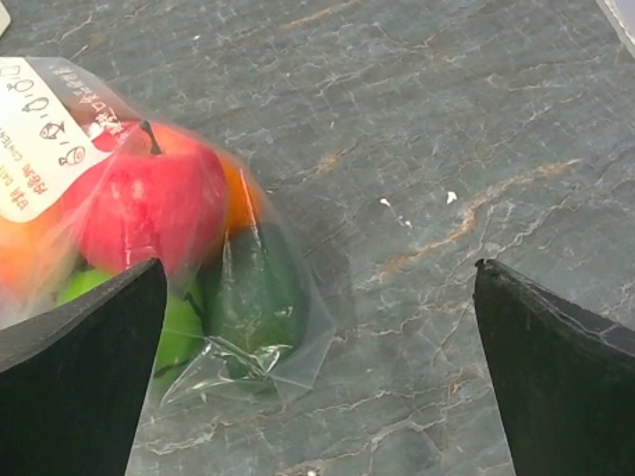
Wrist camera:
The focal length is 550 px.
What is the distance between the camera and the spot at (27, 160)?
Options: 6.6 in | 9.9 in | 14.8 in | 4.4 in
9.9 in
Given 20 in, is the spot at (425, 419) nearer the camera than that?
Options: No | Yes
Yes
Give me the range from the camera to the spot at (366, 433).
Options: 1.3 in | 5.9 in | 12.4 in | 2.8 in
12.4 in
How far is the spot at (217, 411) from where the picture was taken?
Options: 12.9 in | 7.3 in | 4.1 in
12.9 in
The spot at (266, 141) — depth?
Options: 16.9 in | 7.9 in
16.9 in
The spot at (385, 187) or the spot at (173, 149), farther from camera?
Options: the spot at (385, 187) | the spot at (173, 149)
the spot at (385, 187)
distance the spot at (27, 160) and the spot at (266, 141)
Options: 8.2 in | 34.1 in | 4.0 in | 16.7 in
8.2 in
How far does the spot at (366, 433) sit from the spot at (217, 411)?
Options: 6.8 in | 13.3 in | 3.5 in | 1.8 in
3.5 in
